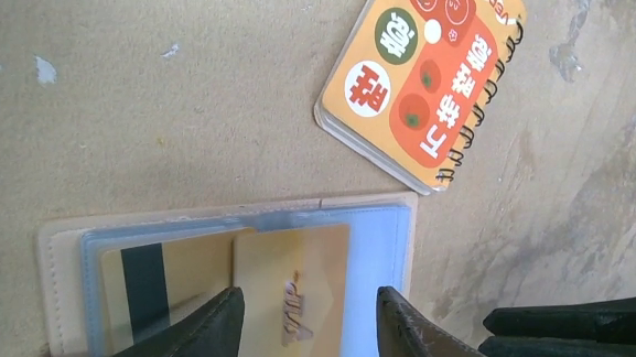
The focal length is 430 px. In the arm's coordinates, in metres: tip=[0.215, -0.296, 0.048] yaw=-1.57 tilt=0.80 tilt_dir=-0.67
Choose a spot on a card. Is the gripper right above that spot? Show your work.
Card: pixel (291, 270)
Spot straight below the gripper: (264, 267)
Error right in the picture: about 0.012 m
Error up in the picture: about -0.004 m
Picture right, in the arm's axes = (cos(yaw), sin(yaw)) = (cos(-1.57), sin(-1.57)) = (0.001, -1.000)
Picture up, in the arm's axes = (-sin(yaw), cos(yaw)) = (1.000, 0.001)
Move = error right * picture right + error up * picture up = 0.012 * (0.001, -1.000) + (-0.004) * (1.000, 0.001) = (-0.004, -0.012) m
New position = tip + move = (0.215, -0.296) + (-0.004, -0.012) = (0.211, -0.308) m
Length of the move = sqrt((-0.004)^2 + (-0.012)^2) = 0.013 m
Lined up (within 0.02 m)? 0.013 < 0.02, so yes
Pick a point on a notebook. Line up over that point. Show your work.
Notebook: pixel (435, 33)
Spot straight below the gripper: (264, 267)
Error right in the picture: about 0.078 m
Error up in the picture: about 0.097 m
Picture right, in the arm's axes = (cos(yaw), sin(yaw)) = (cos(-1.57), sin(-1.57)) = (0.001, -1.000)
Picture up, in the arm's axes = (-sin(yaw), cos(yaw)) = (1.000, 0.001)
Move = error right * picture right + error up * picture up = 0.078 * (0.001, -1.000) + 0.097 * (1.000, 0.001) = (0.097, -0.078) m
New position = tip + move = (0.215, -0.296) + (0.097, -0.078) = (0.312, -0.374) m
Length of the move = sqrt(0.097^2 + (-0.078)^2) = 0.124 m
Lined up to begin with (within 0.02 m)? 0.124 >= 0.02, so no
